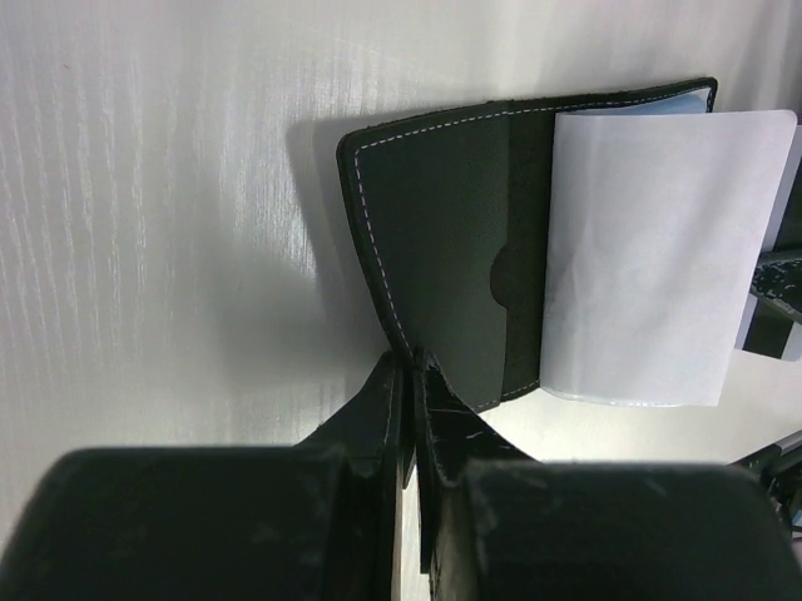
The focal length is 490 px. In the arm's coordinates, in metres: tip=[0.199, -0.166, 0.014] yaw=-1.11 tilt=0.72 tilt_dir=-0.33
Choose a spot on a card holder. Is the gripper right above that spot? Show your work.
Card holder: pixel (446, 188)
Going straight down, the gripper lands at: (404, 359)
Gap right in the picture ≈ 0.009 m
Gap up in the picture ≈ 0.052 m
Picture right, in the arm's axes = (cos(yaw), sin(yaw)) = (cos(-1.11), sin(-1.11)) = (0.445, -0.896)
Picture up, in the arm's axes = (-sin(yaw), cos(yaw)) = (0.896, 0.445)
Move = gap right × picture right + gap up × picture up = 0.009 × (0.445, -0.896) + 0.052 × (0.896, 0.445) = (0.051, 0.015) m
New position = tip + move = (0.199, -0.166) + (0.051, 0.015) = (0.250, -0.151) m
Length of the move = √(0.051² + 0.015²) = 0.053 m
Lined up (within 0.02 m)? 0.053 ≥ 0.02, so no
